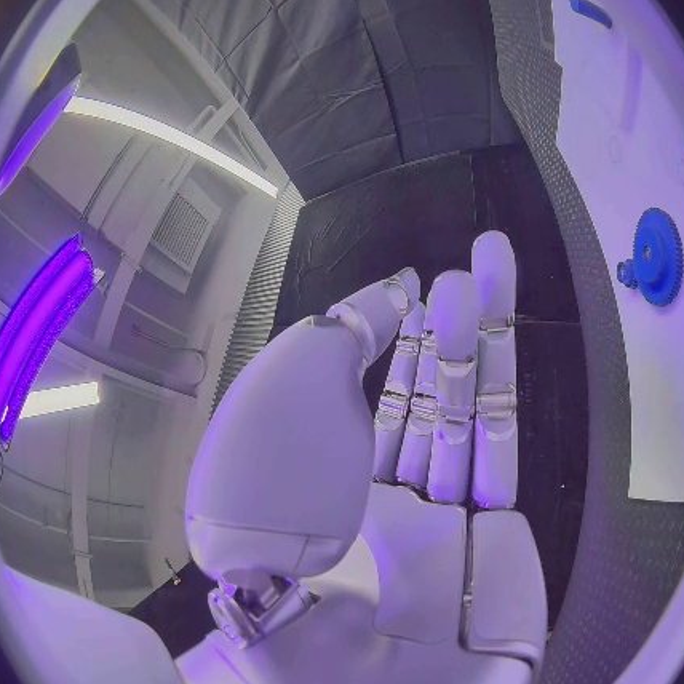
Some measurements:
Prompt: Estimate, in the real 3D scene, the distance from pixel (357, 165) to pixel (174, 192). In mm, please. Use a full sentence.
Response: From pixel (357, 165) to pixel (174, 192) it is 1256 millimetres.

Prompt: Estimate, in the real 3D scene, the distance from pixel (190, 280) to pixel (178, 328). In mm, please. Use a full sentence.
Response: From pixel (190, 280) to pixel (178, 328) it is 335 millimetres.

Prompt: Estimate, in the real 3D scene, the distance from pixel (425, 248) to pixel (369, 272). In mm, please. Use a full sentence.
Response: From pixel (425, 248) to pixel (369, 272) it is 243 millimetres.

